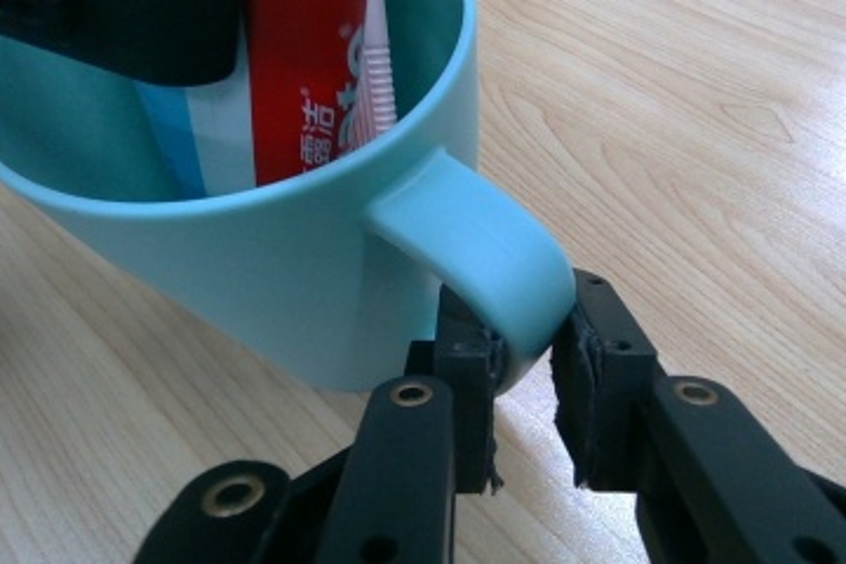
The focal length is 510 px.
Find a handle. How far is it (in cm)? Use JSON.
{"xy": [447, 217], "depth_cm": 6.7}
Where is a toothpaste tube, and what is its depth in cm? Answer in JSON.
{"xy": [254, 128], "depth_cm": 7.8}
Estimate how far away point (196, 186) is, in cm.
8.9
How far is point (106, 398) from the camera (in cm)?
16.1
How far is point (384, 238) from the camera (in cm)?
7.4
